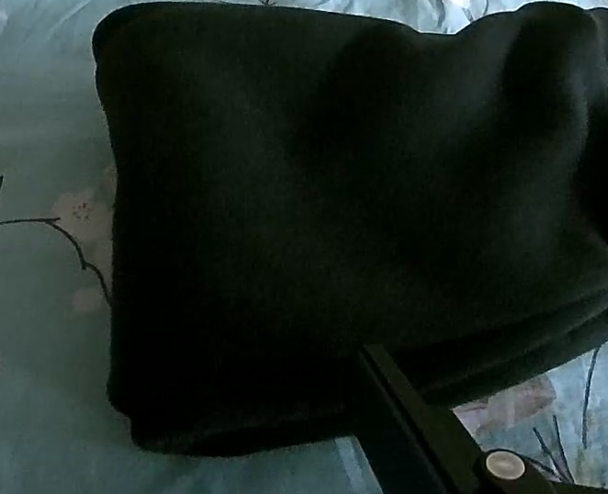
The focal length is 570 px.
Question: If you stretched a string from the spot at (21, 7) straight to the spot at (18, 129), how long would it be, in centimeters?
Answer: roughly 12.0 centimeters

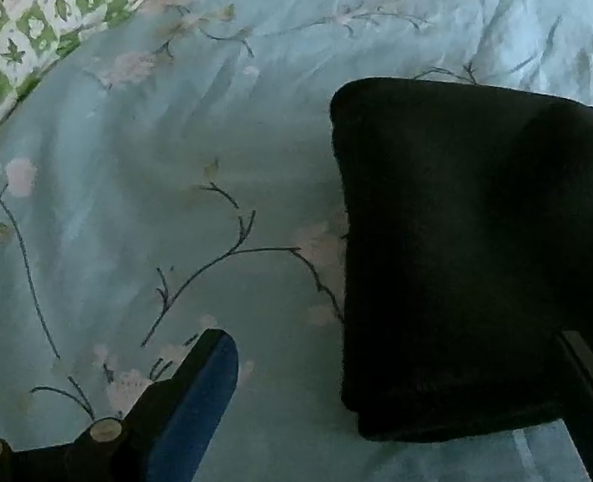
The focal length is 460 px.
Question: If you stretched a string from the spot at (331, 412) straight to the spot at (321, 218), how long would it be, in centimeters?
Answer: roughly 11.1 centimeters

